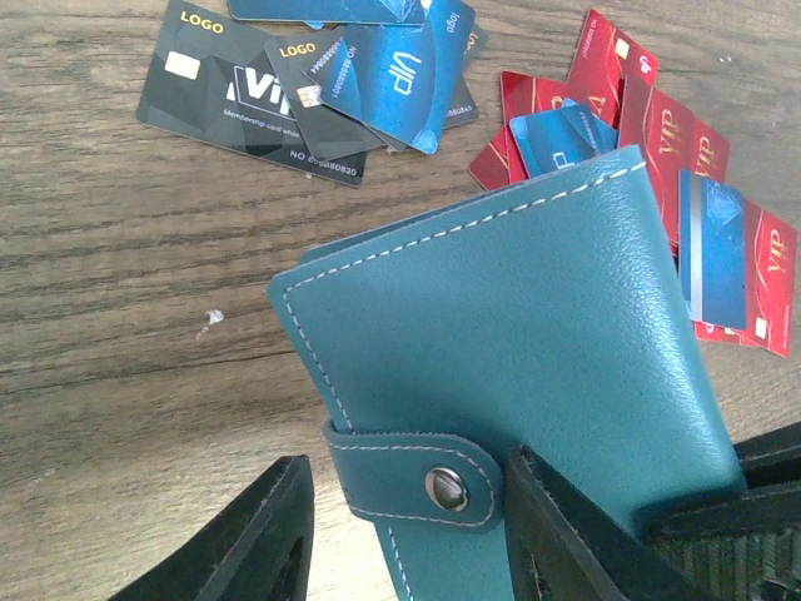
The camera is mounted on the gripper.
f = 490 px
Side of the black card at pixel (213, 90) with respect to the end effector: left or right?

left

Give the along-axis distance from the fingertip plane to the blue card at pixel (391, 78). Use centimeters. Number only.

16.3

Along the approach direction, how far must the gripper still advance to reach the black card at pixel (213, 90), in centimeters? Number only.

13.1

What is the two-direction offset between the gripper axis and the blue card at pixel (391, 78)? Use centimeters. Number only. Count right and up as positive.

-0.7, 7.2

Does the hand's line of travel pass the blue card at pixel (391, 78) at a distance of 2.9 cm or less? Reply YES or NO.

NO

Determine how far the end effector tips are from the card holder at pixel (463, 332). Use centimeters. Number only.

3.4

